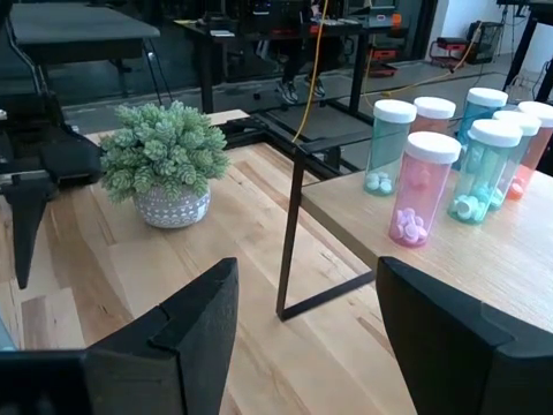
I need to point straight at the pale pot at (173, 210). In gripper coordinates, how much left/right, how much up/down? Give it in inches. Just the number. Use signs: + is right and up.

[-5.2, -3.9]

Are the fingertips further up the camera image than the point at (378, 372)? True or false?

true

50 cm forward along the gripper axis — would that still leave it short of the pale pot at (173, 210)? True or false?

false

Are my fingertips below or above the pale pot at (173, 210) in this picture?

below

